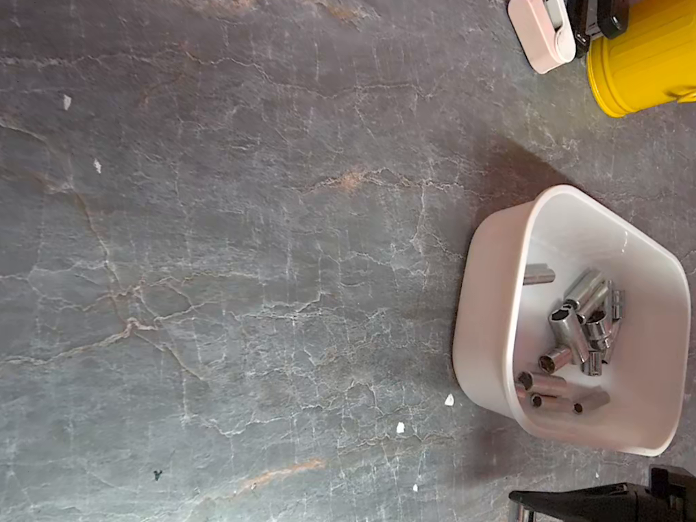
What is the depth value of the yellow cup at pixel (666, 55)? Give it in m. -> 0.396 m
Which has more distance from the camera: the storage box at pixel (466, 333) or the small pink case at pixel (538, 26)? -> the small pink case
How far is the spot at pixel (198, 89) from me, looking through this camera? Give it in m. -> 0.255 m
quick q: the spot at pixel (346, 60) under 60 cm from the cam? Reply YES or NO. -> YES
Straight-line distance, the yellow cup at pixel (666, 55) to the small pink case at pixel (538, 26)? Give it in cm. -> 12.2 cm
